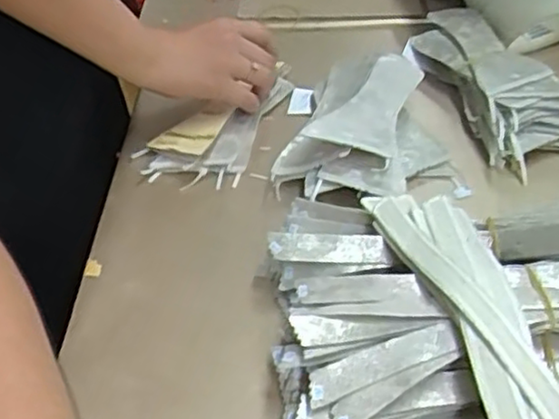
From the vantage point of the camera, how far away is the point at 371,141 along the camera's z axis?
0.514m

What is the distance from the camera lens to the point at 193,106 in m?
0.591

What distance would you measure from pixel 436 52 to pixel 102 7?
0.314 meters

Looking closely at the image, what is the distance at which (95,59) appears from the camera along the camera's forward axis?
0.532m

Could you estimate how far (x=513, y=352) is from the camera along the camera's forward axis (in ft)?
1.140

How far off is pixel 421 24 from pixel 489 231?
0.335 metres

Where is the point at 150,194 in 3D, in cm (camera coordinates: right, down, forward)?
(-10.1, -1.2, 55.7)

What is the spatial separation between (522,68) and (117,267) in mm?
362

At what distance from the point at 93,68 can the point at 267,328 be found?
0.799 feet

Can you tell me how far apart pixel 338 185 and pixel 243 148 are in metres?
0.101

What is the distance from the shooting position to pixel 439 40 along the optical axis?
0.664m

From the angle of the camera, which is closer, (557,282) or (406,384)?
(406,384)

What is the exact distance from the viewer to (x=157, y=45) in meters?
0.545

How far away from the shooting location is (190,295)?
1.510ft

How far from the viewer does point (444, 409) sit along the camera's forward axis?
0.362 meters

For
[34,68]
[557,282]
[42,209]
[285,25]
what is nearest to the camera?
[557,282]

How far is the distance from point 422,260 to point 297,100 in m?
0.284

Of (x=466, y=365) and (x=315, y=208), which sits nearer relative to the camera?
(x=466, y=365)

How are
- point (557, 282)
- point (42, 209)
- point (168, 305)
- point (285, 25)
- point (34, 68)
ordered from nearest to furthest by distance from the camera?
1. point (557, 282)
2. point (168, 305)
3. point (34, 68)
4. point (42, 209)
5. point (285, 25)

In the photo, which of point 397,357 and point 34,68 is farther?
point 34,68

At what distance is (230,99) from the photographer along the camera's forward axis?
1.937 feet

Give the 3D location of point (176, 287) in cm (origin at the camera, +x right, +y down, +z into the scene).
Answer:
(-6.8, 5.1, 46.8)

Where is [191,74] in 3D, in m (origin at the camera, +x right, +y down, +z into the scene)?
(-0.070, -0.108, 0.566)
